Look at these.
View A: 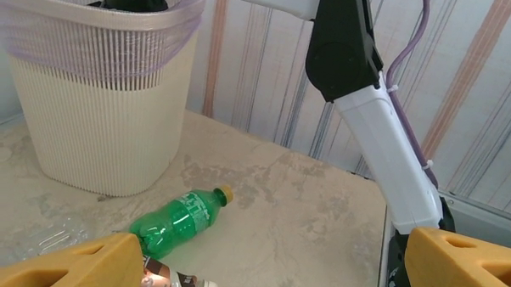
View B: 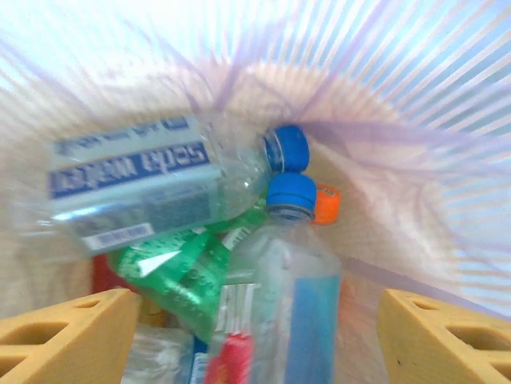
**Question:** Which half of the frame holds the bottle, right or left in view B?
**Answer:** left

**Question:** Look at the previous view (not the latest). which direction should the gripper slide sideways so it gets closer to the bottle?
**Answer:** left

